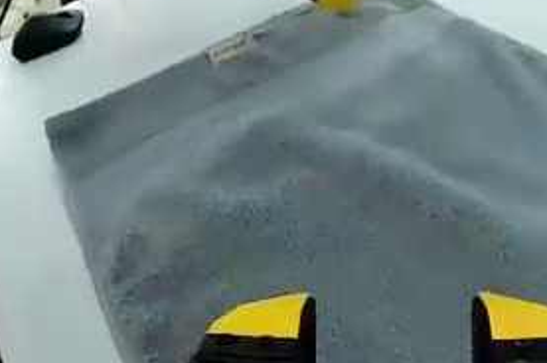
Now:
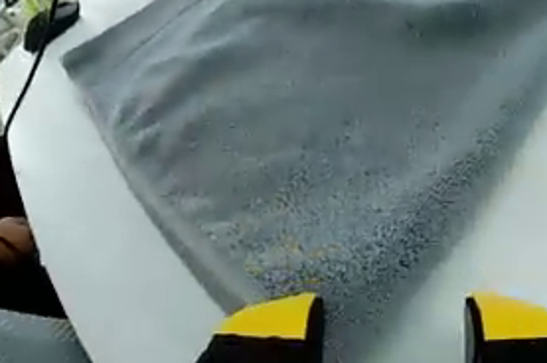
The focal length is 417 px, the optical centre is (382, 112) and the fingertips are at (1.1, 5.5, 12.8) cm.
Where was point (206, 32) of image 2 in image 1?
[230, 166]
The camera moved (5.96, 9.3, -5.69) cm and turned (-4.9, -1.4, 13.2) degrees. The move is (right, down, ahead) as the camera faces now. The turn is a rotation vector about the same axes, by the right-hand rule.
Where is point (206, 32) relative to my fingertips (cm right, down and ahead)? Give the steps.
Same point in image 1: (230, 166)
Lens distortion: too large to triangulate
Estimated depth ≈ 29.4 cm
Right of the camera ≈ -13.5 cm
Down from the camera ≈ -6.1 cm
Offset = (right, down, depth) - fingertips = (-13.5, -6.1, 29.4) - (1.1, 5.5, 12.8) = (-14.6, -11.6, 16.6) cm
Would closing now pinch that exact spot? no
